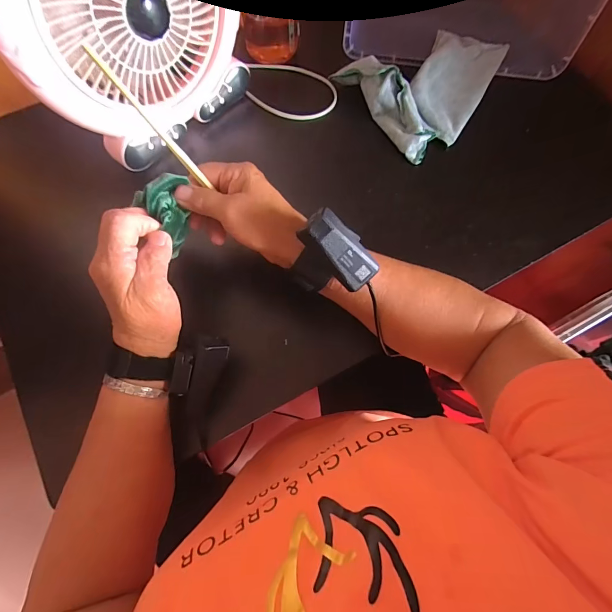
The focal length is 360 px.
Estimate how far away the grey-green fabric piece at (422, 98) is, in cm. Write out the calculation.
Edge pixels: (397, 149), (507, 44)
True size ≈ 19.7 cm
Size in pixels = sqrt((507 - 397)^2 + (149 - 44)^2) = 152 px
Depth = focal length * true size / size in pixels = 360 * 19.7 / 152 = 46.7 cm
